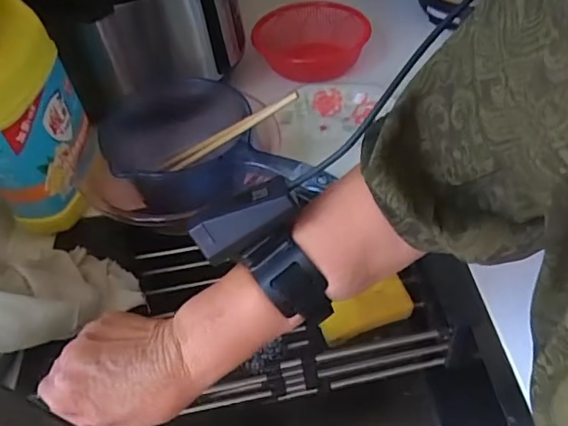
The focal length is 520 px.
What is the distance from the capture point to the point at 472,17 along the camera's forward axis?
272mm

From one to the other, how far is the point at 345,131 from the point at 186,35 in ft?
0.762

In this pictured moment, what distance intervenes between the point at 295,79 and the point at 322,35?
10.6 centimetres

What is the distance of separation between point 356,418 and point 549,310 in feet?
1.535

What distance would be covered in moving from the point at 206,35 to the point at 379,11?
23.76 inches

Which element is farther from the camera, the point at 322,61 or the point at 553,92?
the point at 322,61

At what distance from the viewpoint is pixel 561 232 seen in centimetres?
26.9

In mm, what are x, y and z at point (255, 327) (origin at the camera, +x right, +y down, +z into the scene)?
(-17, 73, 342)

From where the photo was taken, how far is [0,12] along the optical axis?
20.46 inches

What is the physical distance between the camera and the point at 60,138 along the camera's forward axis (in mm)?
569

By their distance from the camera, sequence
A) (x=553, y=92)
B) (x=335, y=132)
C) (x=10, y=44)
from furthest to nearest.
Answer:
1. (x=335, y=132)
2. (x=10, y=44)
3. (x=553, y=92)

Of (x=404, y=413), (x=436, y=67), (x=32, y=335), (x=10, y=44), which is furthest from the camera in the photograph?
(x=404, y=413)

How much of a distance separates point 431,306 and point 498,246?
282 millimetres

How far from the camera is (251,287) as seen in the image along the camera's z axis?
1.126ft

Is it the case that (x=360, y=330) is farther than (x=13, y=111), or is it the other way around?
(x=360, y=330)

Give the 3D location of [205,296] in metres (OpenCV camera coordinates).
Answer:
(-0.050, 0.055, 0.354)

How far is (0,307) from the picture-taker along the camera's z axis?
0.446m

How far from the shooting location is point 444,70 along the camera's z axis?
0.976 ft

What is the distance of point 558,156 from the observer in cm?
23.7

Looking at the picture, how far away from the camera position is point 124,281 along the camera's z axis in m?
0.553

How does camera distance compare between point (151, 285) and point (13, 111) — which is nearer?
point (13, 111)

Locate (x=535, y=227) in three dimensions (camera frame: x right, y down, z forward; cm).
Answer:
(15.4, 0.9, 30.4)

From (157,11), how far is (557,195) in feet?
1.667
